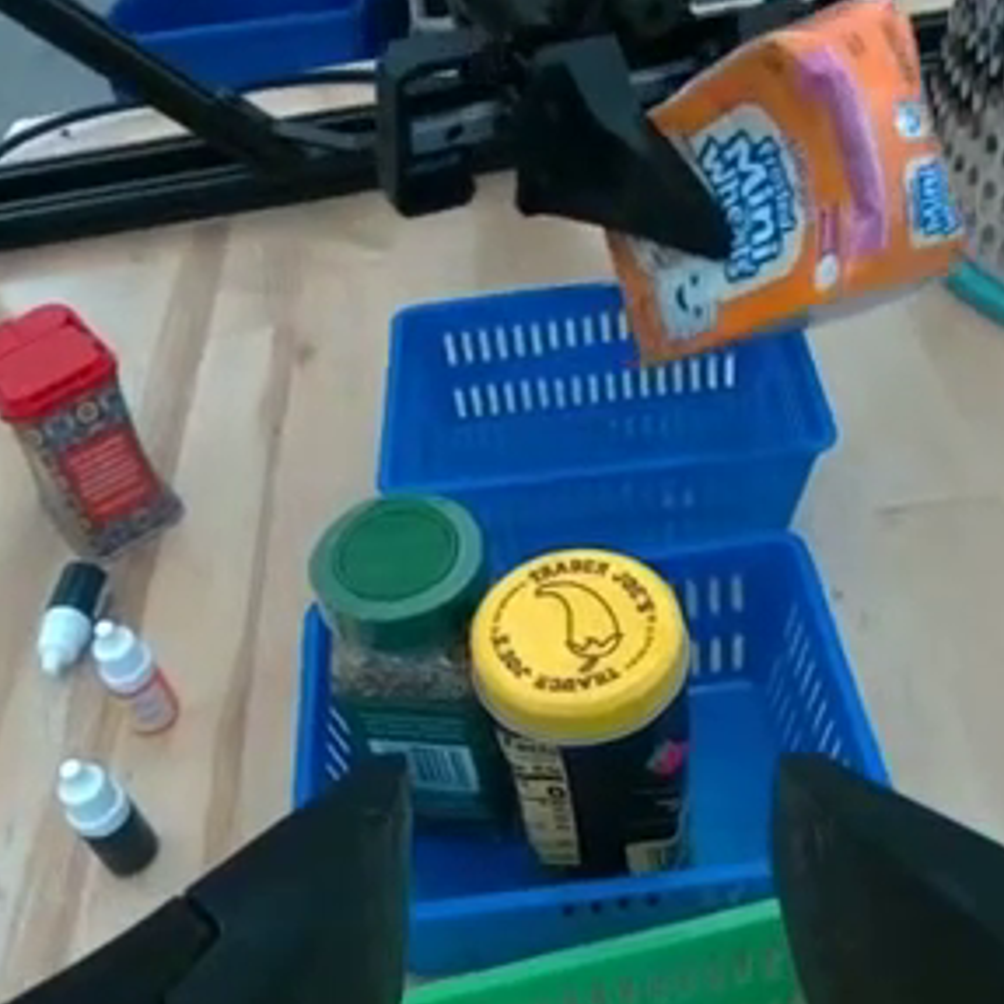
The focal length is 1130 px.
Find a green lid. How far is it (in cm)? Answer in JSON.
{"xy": [397, 561], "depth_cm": 28.2}
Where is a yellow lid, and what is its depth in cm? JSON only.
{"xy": [578, 627], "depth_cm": 25.8}
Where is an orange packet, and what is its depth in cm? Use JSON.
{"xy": [802, 131], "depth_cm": 28.4}
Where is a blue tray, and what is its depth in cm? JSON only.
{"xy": [498, 914], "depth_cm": 27.3}
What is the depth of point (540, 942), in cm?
28.0
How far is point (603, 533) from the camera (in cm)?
39.6
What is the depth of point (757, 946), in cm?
26.4
